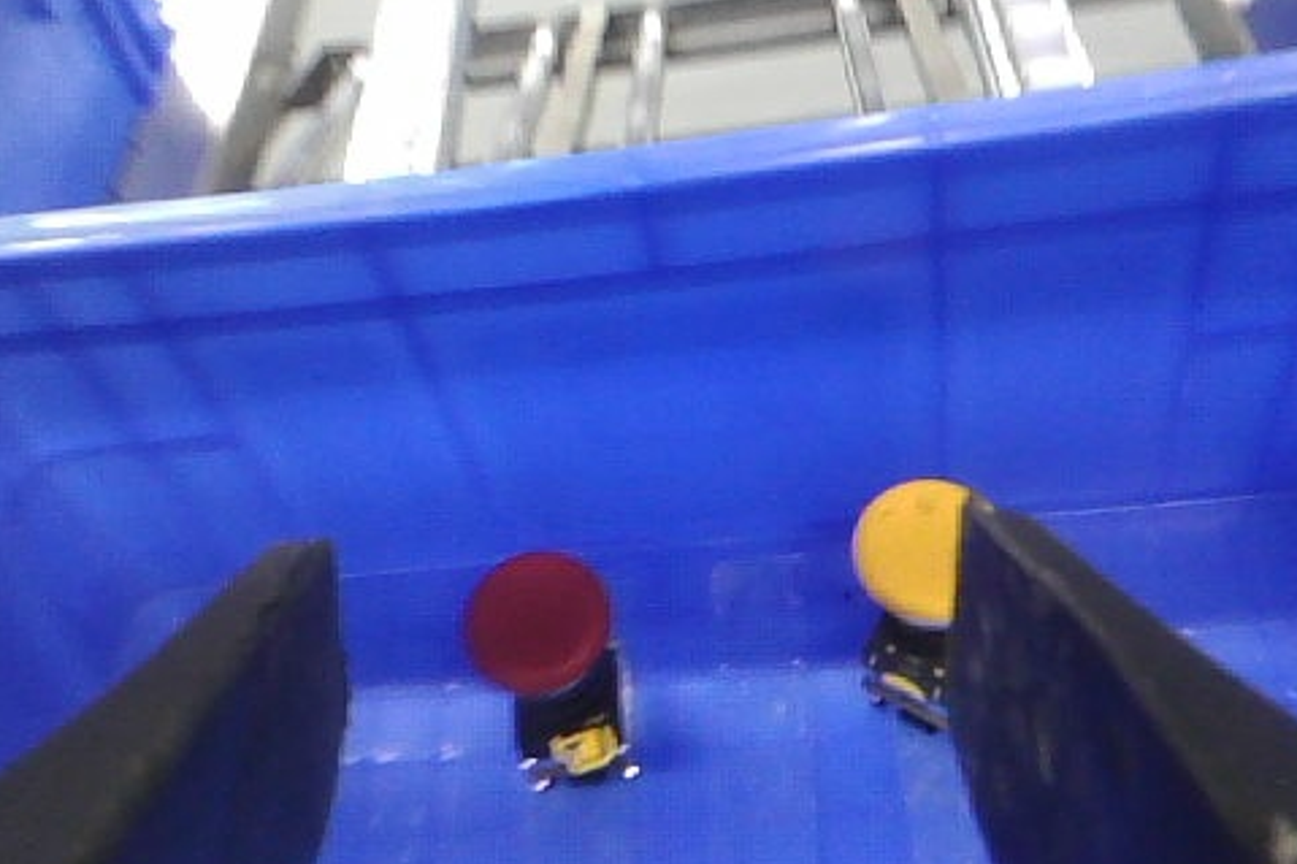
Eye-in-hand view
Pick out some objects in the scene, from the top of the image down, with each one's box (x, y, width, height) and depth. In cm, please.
yellow push button: [853, 479, 116, 149], 33.3 cm
red push button: [463, 553, 149, 143], 33.8 cm

